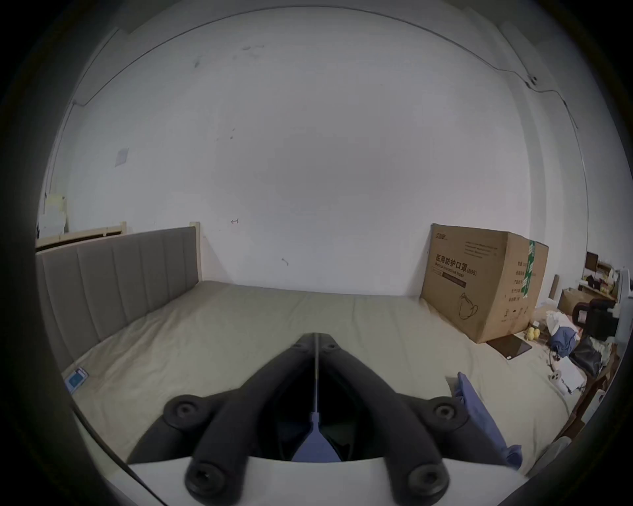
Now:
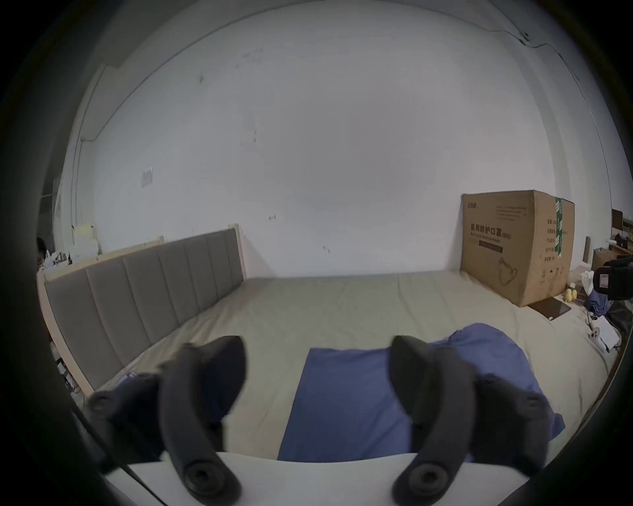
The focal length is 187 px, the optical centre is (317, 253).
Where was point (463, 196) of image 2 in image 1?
[433, 225]
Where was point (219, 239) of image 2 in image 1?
[177, 237]
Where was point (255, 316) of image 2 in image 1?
[202, 325]
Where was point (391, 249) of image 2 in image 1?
[351, 269]
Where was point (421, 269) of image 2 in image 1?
[380, 293]
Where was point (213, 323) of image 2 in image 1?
[159, 327]
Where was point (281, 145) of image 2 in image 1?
[256, 147]
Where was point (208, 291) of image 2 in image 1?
[159, 290]
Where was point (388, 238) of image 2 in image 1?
[349, 258]
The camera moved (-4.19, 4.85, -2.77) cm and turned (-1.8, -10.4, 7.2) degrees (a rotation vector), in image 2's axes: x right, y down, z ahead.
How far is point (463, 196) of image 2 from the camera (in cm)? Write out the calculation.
Match in image 1: (433, 225)
Lens distortion: too large to triangulate
Depth ~ 93.5 cm
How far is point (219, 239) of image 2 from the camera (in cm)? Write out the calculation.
Match in image 1: (177, 237)
Lens distortion: too large to triangulate
Depth ~ 98.5 cm
